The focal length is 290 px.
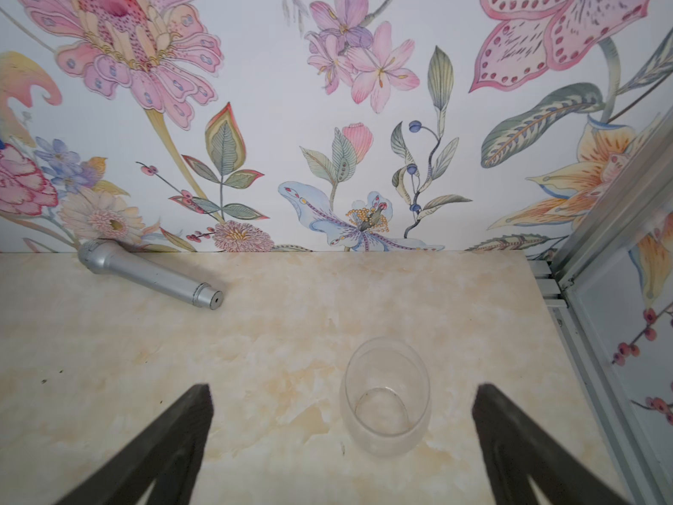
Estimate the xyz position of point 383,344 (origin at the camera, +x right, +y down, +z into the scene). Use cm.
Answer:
(5.7, 10.3, 34.7)

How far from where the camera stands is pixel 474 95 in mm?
260

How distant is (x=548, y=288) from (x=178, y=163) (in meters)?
0.497

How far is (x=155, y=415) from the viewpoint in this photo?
0.324m

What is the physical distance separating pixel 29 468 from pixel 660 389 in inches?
25.76

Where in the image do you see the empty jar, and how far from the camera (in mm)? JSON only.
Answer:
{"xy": [383, 395], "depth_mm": 315}

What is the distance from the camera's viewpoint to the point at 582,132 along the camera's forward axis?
0.907 ft

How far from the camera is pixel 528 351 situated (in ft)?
1.075

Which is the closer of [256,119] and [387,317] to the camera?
[256,119]

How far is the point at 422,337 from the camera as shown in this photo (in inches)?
13.70

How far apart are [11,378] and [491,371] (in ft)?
1.884

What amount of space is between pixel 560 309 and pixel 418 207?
0.228m

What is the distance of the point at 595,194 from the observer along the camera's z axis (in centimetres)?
32.8

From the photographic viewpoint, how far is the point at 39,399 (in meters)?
0.346

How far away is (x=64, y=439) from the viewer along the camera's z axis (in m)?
0.318

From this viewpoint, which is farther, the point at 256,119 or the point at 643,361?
the point at 643,361

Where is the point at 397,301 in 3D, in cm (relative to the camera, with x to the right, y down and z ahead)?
(8.0, 5.9, 37.9)

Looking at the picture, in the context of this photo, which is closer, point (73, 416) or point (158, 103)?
point (158, 103)
